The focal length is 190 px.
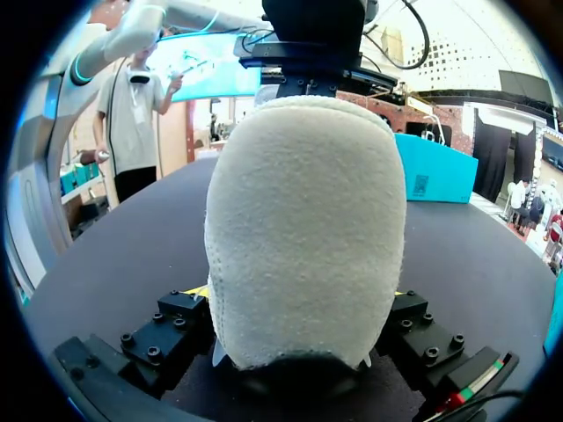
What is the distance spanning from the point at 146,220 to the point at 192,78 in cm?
141.3

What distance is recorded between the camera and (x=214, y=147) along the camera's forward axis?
2.21 m

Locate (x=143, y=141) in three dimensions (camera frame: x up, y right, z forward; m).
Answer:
(0.453, -0.912, 0.785)

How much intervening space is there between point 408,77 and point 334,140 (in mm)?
7090

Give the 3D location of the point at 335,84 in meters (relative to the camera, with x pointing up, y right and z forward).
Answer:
(0.102, 0.032, 0.115)

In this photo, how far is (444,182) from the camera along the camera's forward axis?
0.34 metres

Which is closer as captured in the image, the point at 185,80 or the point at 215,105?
the point at 185,80

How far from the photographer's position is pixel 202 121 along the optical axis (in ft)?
12.40

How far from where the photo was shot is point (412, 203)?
1.094 feet

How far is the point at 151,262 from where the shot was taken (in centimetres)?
15.0

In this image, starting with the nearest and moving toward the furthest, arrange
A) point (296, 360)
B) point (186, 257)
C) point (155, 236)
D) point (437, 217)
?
point (296, 360), point (186, 257), point (155, 236), point (437, 217)

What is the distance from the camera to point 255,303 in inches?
1.86

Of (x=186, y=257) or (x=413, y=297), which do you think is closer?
(x=413, y=297)

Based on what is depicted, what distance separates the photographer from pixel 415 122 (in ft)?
13.95

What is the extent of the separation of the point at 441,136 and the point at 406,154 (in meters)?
5.08

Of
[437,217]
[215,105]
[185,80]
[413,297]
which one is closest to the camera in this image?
[413,297]

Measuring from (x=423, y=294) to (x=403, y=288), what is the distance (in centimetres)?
2.2

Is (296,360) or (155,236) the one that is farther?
(155,236)

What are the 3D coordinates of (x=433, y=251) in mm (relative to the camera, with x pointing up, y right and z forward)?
(-44, 178, 185)

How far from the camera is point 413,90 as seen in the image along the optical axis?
4.05m

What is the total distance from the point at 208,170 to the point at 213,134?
4.22 meters

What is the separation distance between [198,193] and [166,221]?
0.405ft

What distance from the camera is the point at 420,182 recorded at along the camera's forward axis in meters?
0.33
